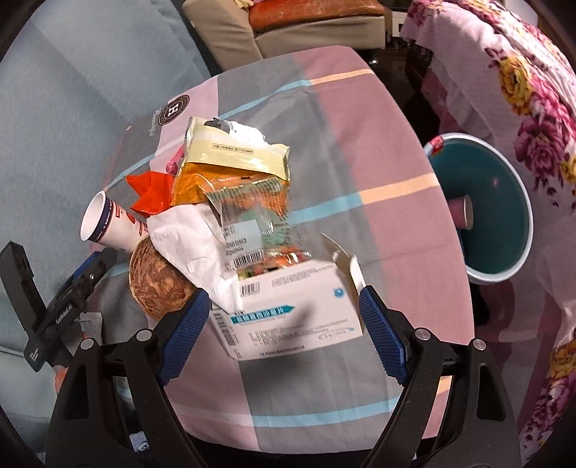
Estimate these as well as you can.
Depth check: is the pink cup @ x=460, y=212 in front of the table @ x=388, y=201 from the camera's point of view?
No
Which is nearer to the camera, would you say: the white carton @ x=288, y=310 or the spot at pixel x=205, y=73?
The white carton @ x=288, y=310
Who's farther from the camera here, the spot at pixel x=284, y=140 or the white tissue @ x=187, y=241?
The spot at pixel x=284, y=140
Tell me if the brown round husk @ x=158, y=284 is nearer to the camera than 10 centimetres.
No
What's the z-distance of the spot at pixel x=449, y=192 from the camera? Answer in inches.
14.0 inches
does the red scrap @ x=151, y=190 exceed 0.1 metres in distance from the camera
Yes
